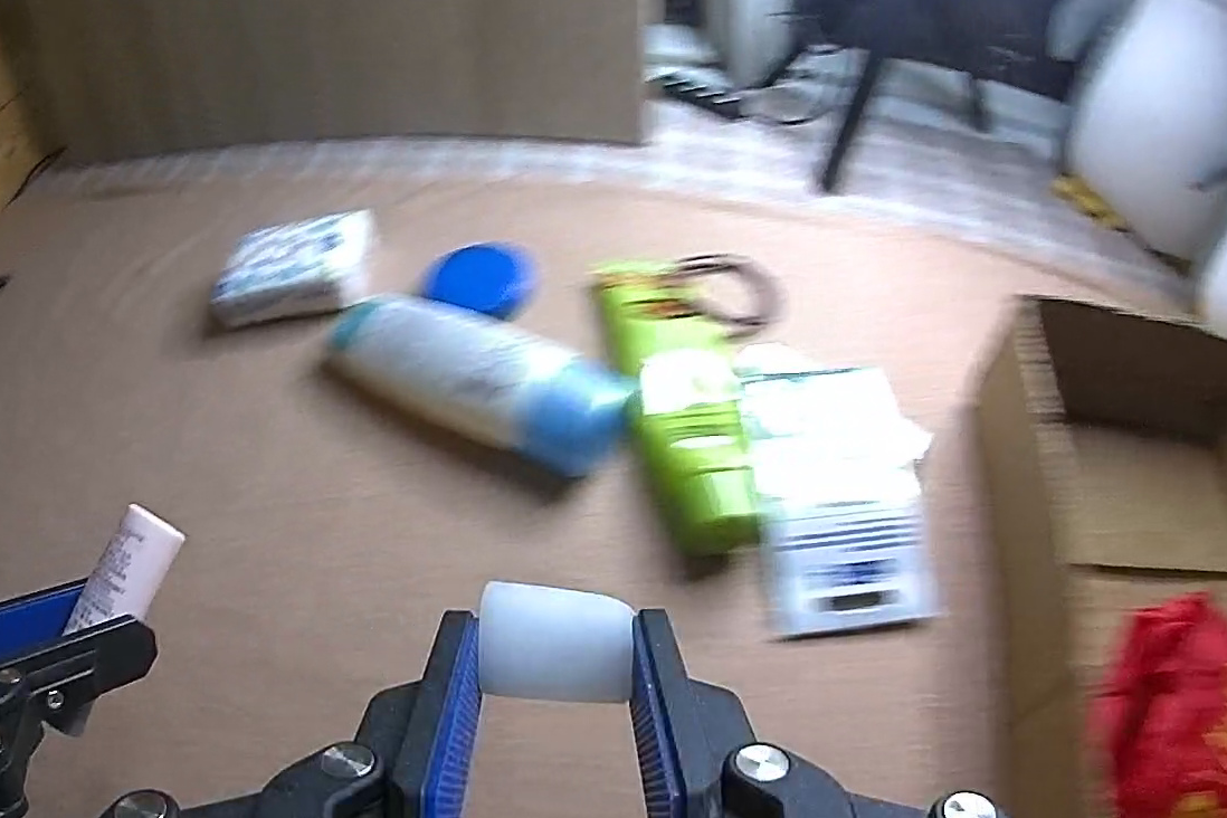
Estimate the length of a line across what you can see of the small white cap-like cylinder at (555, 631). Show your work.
Real span ≈ 2.0 cm
Edge pixels: (552, 701), (557, 588)
Span in pixels = √((557 - 552)² + (701 - 588)²) = 113 px
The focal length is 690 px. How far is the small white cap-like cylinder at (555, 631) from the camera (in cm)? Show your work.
Depth = focal length × real span / span in pixels = 690 × 2.0 / 113 = 12.2 cm
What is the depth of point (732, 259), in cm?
33.1
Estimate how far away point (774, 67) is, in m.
0.411
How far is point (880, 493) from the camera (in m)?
0.245
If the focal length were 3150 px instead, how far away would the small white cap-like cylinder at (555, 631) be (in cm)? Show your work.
Depth = focal length × real span / span in pixels = 3150 × 2.0 / 113 = 55.8 cm
